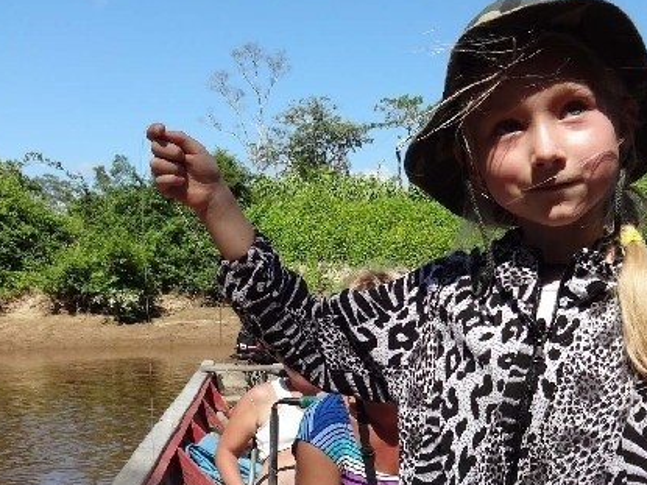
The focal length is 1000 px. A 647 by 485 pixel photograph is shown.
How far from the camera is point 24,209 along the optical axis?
22.4m

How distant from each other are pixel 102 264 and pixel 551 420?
20092 mm

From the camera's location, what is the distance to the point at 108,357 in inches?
725

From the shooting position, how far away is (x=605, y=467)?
1160mm

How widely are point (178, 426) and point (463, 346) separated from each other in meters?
4.63

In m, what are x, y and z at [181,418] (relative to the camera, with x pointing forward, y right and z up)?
(5.94, -0.84, -1.05)

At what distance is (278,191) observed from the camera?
23.8 m

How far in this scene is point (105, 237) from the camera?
21.2 metres

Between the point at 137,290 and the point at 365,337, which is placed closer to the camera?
the point at 365,337

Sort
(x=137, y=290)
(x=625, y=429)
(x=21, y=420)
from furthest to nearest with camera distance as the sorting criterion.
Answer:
1. (x=137, y=290)
2. (x=21, y=420)
3. (x=625, y=429)

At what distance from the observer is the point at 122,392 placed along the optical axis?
14.0 metres

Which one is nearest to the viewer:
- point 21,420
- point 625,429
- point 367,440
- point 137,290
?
point 625,429

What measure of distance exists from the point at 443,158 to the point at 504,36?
220mm

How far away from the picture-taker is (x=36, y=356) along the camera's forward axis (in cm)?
1893

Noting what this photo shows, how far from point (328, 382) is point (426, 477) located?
189mm

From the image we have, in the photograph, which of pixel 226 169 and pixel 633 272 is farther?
pixel 226 169

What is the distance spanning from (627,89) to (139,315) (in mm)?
20334

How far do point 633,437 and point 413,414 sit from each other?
276 millimetres

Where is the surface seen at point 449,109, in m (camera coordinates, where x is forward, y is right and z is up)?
(1.34, 0.17, 0.18)

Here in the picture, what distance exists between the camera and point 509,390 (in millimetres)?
1202

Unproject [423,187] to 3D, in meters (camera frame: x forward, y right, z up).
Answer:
(1.49, 0.15, 0.08)

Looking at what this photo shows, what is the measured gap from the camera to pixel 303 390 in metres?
3.64
